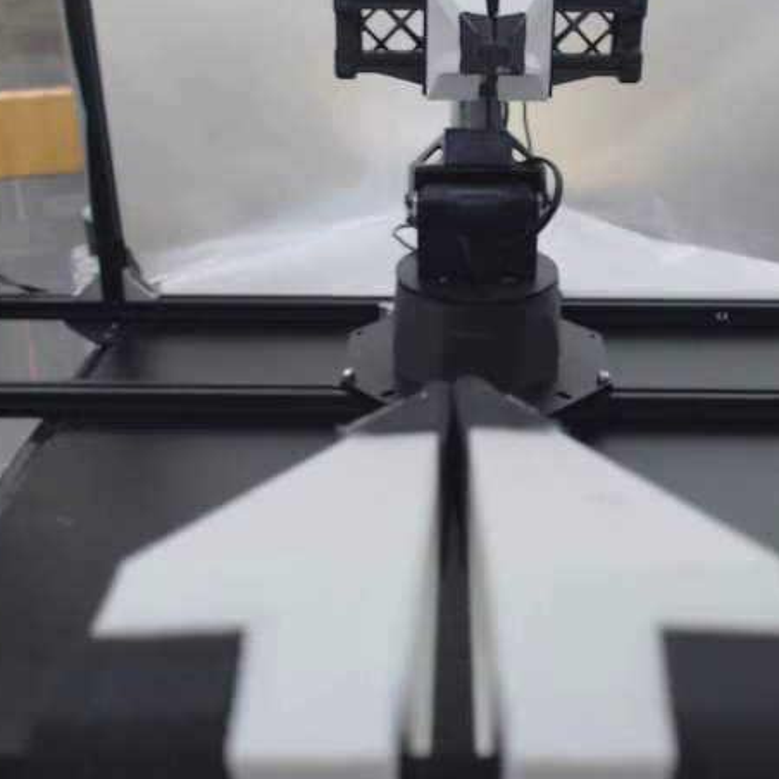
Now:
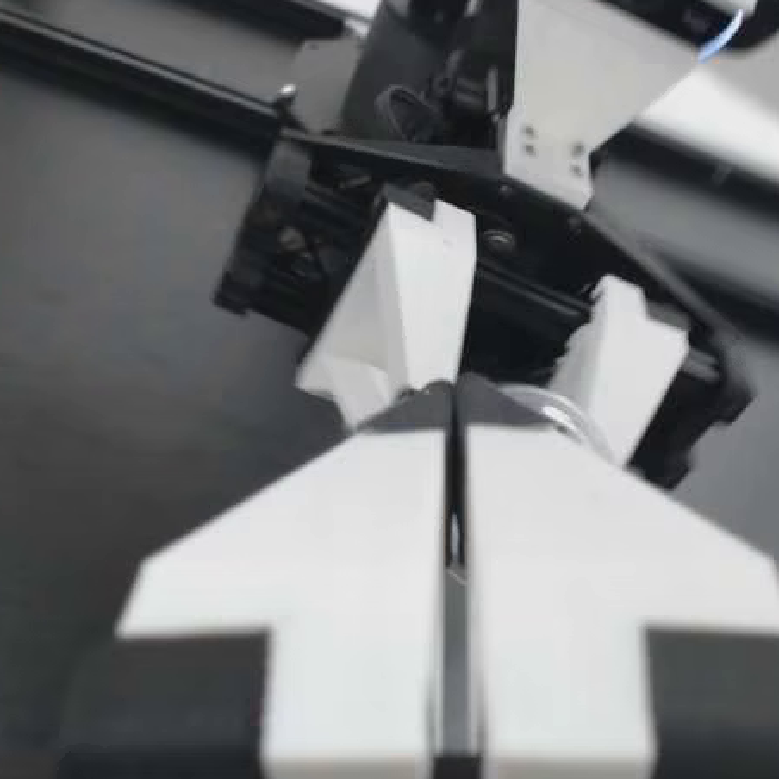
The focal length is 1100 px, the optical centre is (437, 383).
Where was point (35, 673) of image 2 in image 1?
out of view
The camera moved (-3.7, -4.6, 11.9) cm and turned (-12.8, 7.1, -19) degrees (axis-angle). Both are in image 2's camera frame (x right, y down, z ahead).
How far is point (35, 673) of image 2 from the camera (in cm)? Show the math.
Match in image 1: out of view, so can't triangulate
Estimated depth ≈ 34.6 cm
